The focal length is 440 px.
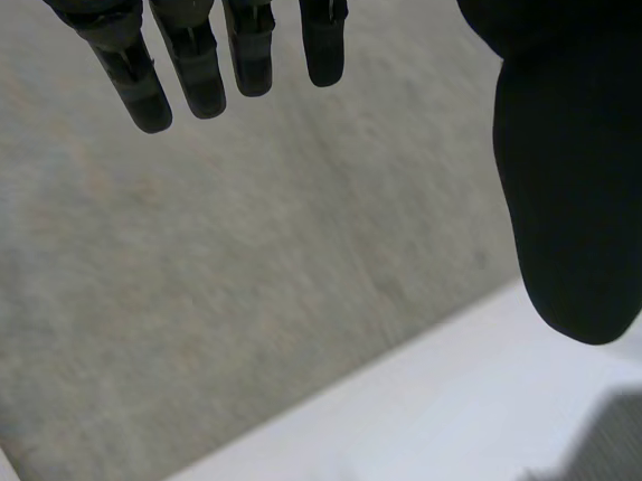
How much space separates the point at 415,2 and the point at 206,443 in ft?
2.600

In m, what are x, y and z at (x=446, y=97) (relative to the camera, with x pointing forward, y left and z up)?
(0.756, -0.220, 0.249)

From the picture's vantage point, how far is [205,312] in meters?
0.677

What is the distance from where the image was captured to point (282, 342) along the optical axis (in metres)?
0.712

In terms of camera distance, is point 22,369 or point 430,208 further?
point 430,208

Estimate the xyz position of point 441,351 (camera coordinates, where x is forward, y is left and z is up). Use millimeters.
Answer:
(716, -198, -184)

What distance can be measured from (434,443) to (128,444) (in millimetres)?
447

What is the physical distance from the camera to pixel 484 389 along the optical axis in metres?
0.621

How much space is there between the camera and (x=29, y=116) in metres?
0.591

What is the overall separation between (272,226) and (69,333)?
32.5cm

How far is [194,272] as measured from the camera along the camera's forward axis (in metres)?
0.669

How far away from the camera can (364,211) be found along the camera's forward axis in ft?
2.403

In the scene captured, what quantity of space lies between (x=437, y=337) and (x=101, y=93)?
0.643 metres

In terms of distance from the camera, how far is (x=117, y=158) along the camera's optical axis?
2.055 feet

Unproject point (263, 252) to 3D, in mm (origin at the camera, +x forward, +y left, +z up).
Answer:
(694, 90, -19)

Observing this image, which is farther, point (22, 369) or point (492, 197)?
point (492, 197)

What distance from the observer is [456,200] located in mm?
775

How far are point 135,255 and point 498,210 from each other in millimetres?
621

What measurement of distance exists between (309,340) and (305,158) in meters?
0.296

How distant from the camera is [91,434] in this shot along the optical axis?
2.122 ft
